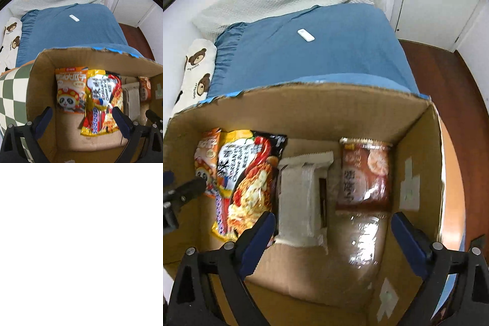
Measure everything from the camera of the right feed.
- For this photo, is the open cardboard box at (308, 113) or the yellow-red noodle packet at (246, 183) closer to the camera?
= open cardboard box
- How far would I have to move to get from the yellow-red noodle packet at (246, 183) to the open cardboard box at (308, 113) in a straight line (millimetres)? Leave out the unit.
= 109
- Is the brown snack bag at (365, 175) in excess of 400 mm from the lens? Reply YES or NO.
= NO.
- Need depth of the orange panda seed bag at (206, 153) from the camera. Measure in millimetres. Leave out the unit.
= 184
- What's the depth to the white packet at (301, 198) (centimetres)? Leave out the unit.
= 16.0
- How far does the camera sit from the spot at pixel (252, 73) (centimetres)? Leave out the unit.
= 66.0
